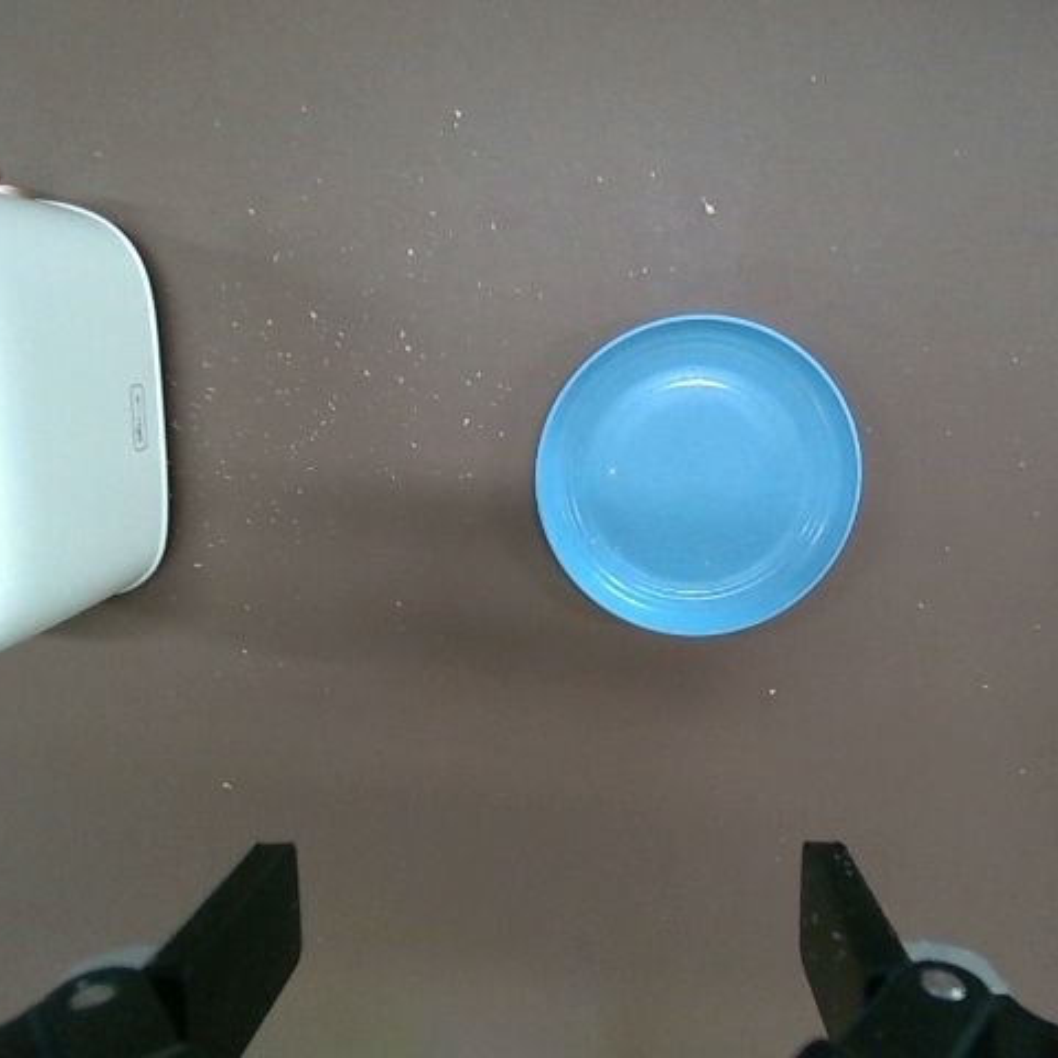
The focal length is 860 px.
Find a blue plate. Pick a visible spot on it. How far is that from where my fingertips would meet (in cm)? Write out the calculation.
Where the fingertips would meet: pixel (553, 861), depth ~ 16.4 cm
Blue plate: pixel (699, 468), depth ~ 53.5 cm
Ahead = object depth - fingertip depth = 53.5 - 16.4 = 37.1 cm
Right of the fingertips ~ 6.8 cm
Down from the fingertips ~ -10.6 cm
Straight-line distance = sqrt(ahead**2 + right**2 + down**2) = sqrt(37.1**2 + 6.8**2 + (-10.6)**2) = 39.2 cm
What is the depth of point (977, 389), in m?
0.535
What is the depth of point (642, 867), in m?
0.611
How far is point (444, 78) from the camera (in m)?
0.485
